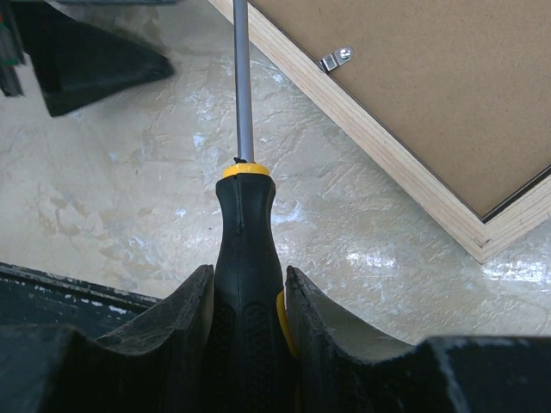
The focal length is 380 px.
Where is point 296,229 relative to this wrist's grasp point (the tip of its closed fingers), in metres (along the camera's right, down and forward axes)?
(0.022, -0.014, 0.092)

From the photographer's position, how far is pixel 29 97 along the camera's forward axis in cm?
29.4

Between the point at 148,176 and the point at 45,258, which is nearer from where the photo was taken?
the point at 148,176

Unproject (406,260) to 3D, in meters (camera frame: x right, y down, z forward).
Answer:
(0.076, 0.031, 0.220)

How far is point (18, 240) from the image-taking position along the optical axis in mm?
330

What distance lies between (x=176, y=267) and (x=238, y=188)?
0.176m

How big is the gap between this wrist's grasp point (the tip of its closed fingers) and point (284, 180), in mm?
100

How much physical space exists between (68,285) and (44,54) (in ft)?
0.661

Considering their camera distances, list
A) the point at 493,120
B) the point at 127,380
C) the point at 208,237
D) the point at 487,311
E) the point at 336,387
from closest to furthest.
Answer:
the point at 127,380, the point at 336,387, the point at 493,120, the point at 487,311, the point at 208,237

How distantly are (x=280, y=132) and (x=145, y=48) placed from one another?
0.103 metres

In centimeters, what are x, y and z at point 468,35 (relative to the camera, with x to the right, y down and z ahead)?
(9.2, -8.1, 18.2)

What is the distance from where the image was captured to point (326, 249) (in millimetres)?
235

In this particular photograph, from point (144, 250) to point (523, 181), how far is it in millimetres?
247

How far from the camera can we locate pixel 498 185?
0.192 m

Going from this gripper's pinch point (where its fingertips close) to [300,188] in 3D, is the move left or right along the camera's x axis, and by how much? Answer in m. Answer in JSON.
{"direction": "right", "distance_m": 0.024}

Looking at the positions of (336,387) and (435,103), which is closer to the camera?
(336,387)

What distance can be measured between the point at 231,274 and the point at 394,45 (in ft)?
0.491

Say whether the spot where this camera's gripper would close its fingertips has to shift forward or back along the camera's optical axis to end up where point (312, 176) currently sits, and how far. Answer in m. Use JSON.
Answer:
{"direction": "forward", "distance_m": 0.082}

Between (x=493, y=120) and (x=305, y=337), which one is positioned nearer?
(x=305, y=337)

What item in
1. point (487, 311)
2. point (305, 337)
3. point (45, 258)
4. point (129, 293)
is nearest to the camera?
point (305, 337)

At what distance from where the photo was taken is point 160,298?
11.28 inches

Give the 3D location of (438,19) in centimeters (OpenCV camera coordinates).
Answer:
(7.9, -9.1, 18.5)

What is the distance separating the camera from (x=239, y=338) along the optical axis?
0.102 m

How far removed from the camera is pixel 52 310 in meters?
0.337

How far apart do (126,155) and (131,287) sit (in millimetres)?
106

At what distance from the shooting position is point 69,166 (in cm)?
29.4

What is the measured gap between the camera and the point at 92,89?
220 millimetres
